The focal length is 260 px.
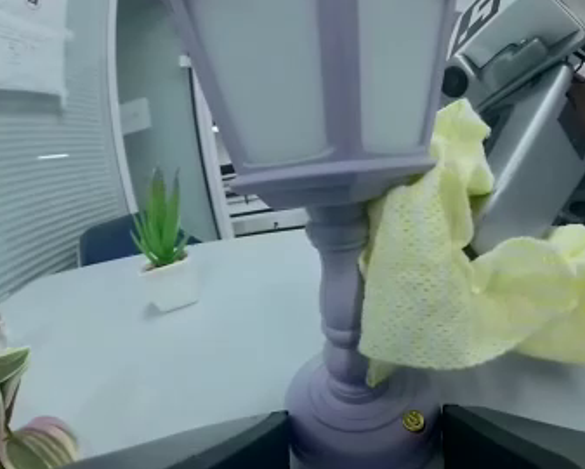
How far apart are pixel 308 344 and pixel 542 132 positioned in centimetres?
17.1

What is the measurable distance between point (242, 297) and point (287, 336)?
0.296 ft

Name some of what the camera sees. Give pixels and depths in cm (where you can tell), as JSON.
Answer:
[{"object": "pale grey table", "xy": [160, 356], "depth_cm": 18.9}, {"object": "crumpled yellow mesh cloth", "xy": [455, 290]}, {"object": "white pot", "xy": [172, 287], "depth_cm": 25.7}, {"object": "lilac plastic lantern-shaped lamp", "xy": [316, 25]}]

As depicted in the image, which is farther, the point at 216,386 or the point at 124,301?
the point at 124,301

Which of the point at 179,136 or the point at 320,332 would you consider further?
the point at 179,136

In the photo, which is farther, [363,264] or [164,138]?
[164,138]

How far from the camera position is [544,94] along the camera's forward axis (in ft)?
0.202

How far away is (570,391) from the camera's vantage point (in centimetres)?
7.0

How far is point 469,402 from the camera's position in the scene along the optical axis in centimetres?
9.2

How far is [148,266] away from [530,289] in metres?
0.287

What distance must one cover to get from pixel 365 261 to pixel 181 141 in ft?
7.029

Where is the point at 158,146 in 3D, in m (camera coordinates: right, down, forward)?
(-0.960, -0.630, 1.870)

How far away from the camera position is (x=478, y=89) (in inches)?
4.53

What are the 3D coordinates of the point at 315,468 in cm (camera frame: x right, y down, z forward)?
(0.3, 8.9, 7.8)

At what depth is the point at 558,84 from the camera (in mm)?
59

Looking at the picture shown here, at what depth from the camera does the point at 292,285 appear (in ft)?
0.867

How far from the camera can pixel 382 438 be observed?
71mm

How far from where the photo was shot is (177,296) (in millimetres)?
261
